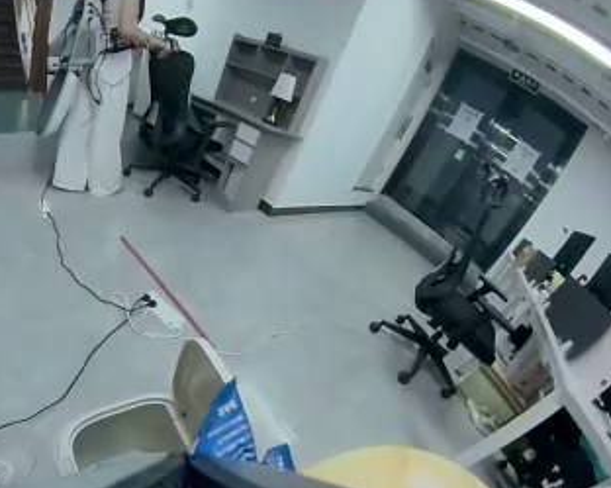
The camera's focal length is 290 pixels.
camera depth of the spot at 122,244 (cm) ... 139.2
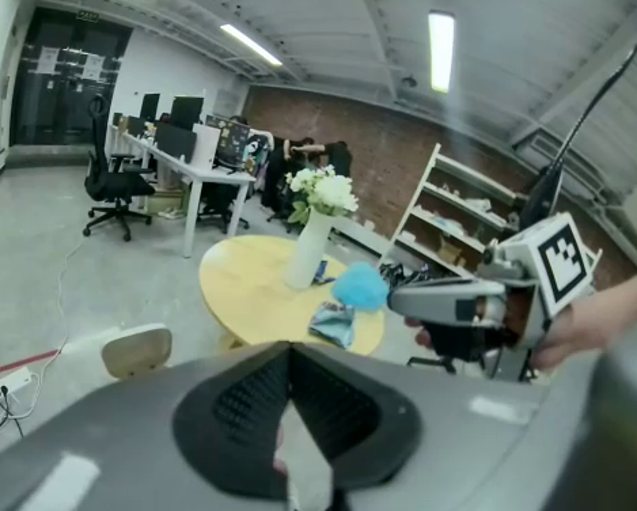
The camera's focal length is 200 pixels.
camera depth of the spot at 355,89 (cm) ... 319.6
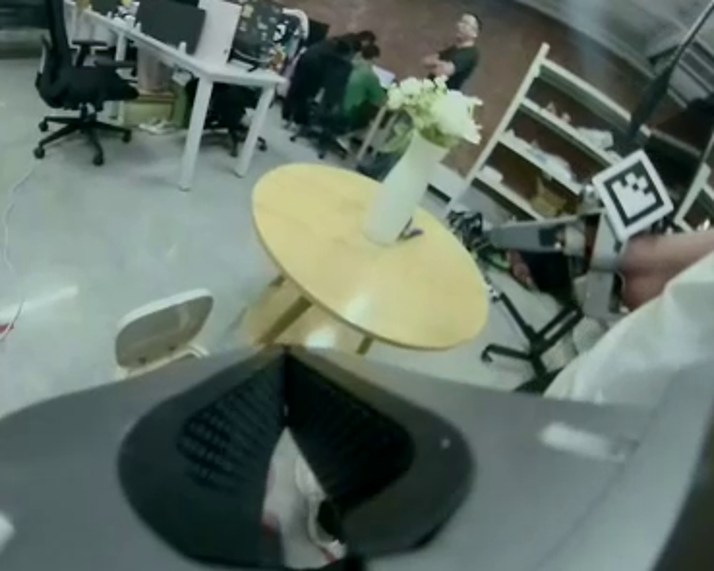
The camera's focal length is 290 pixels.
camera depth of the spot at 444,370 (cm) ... 158.8
